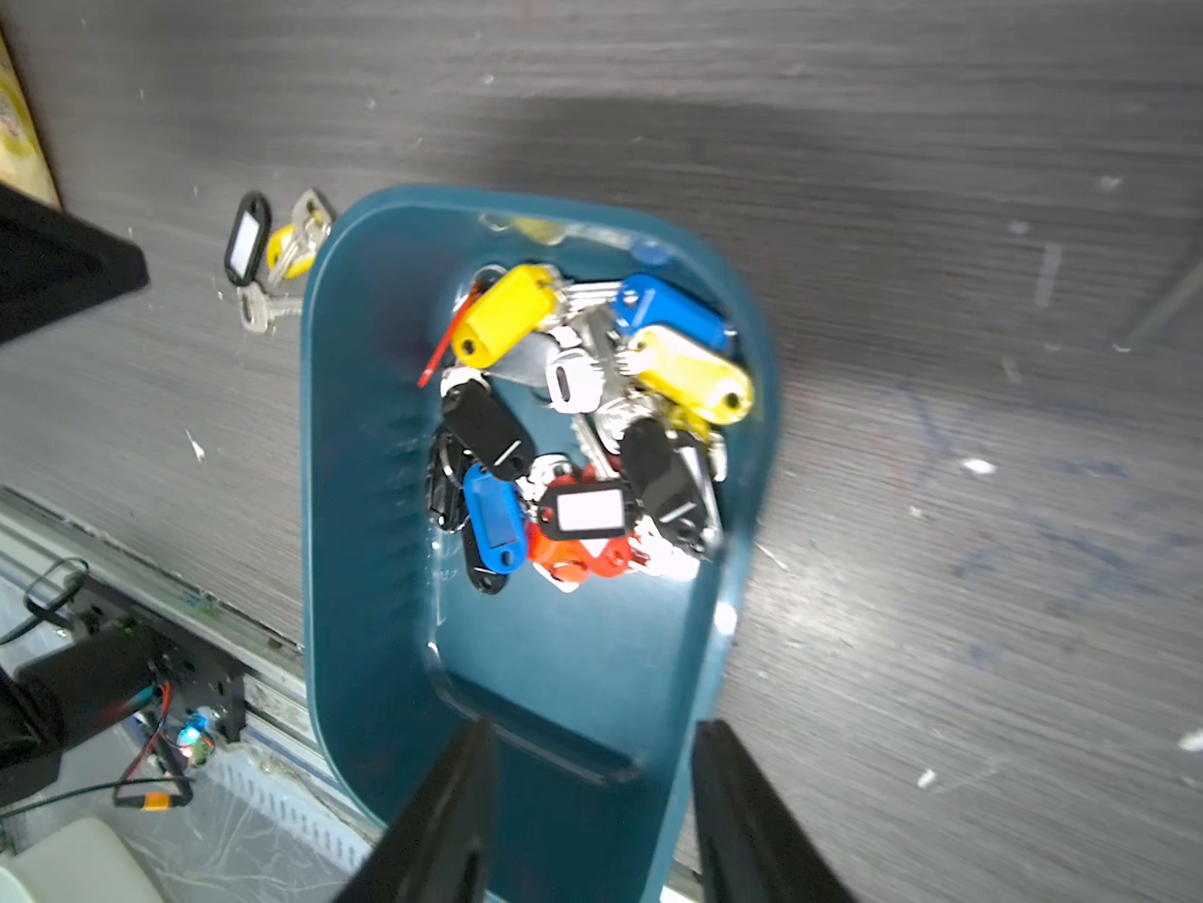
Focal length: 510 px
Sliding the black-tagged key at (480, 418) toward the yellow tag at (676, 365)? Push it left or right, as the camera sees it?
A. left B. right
B
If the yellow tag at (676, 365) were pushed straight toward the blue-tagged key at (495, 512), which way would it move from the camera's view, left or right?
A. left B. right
A
